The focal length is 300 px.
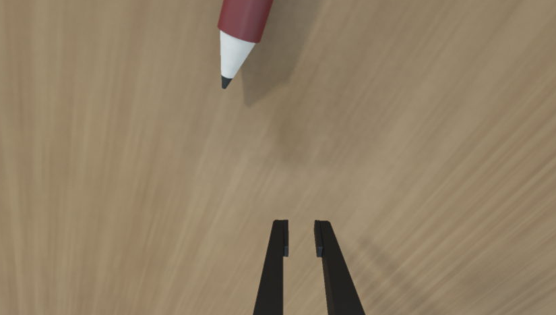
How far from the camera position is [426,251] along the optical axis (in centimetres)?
20.0

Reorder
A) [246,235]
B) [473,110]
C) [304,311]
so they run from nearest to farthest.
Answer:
1. [473,110]
2. [246,235]
3. [304,311]

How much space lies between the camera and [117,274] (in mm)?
212

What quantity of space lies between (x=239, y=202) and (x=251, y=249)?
0.04 m

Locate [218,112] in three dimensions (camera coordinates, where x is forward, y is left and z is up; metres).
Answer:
(0.145, 0.028, 0.021)

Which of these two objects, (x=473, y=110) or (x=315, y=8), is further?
(x=473, y=110)

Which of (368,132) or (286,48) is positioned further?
(368,132)

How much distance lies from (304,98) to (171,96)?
0.06 meters

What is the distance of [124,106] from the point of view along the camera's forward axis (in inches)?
5.62

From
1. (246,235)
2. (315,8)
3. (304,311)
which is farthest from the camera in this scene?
(304,311)

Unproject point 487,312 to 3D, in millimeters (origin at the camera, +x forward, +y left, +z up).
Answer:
(239, -165, -122)

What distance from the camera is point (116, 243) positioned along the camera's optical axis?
0.19 meters

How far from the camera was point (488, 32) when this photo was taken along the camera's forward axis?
0.13m

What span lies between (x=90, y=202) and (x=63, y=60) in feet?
0.27

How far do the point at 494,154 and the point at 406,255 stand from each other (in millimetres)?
84

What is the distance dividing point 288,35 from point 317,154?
2.39 inches

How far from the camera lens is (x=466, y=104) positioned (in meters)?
0.14

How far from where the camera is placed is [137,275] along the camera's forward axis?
212 millimetres

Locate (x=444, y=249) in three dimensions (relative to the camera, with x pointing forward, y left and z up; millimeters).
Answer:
(199, -109, -60)

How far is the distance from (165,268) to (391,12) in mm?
201

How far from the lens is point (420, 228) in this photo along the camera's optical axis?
0.19 metres

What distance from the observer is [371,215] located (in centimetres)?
18.2

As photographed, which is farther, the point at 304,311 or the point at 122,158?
the point at 304,311
